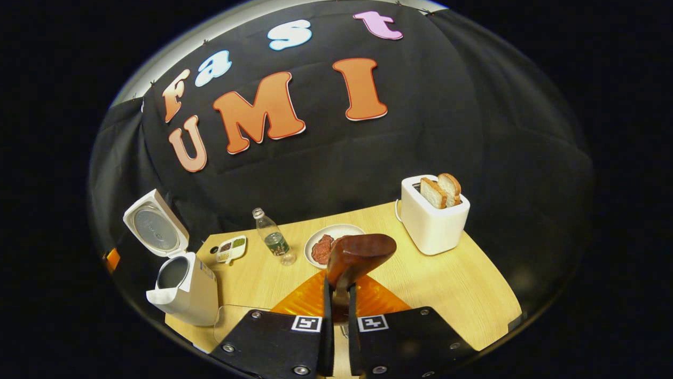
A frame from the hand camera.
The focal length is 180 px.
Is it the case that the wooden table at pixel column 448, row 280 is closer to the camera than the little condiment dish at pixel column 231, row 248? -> Yes
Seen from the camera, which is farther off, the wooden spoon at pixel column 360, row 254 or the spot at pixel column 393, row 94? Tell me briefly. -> Farther: the spot at pixel column 393, row 94
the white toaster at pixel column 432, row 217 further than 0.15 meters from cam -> Yes
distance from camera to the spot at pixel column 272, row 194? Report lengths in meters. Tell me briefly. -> Somewhere near 0.709 meters.
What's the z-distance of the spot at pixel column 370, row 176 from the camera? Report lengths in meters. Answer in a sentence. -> The camera is 0.673 meters from the spot at pixel column 370, row 176.
